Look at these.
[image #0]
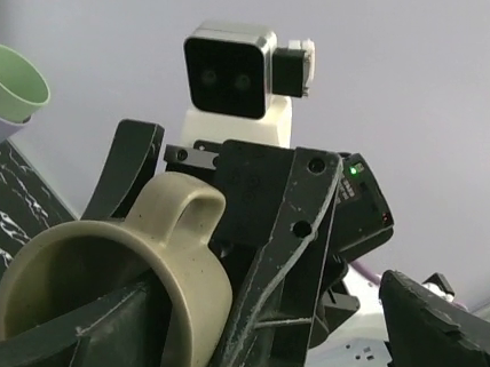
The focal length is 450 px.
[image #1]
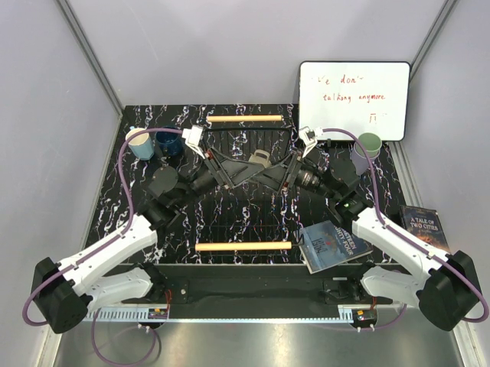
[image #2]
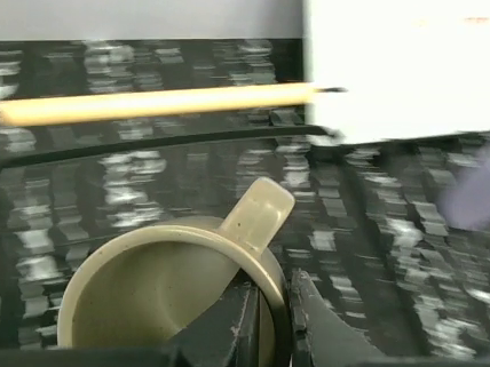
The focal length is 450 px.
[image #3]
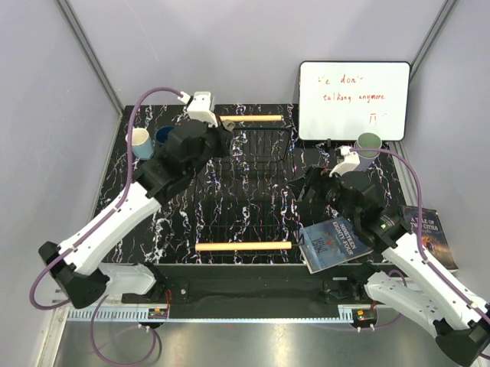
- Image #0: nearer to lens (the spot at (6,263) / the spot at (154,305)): the spot at (154,305)
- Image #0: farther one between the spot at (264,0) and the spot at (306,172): the spot at (264,0)
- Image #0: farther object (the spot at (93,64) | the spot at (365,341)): the spot at (93,64)
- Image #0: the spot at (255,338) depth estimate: 16.3 cm
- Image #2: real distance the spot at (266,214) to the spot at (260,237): 0.7 cm
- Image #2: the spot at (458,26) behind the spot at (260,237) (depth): 52.3 cm
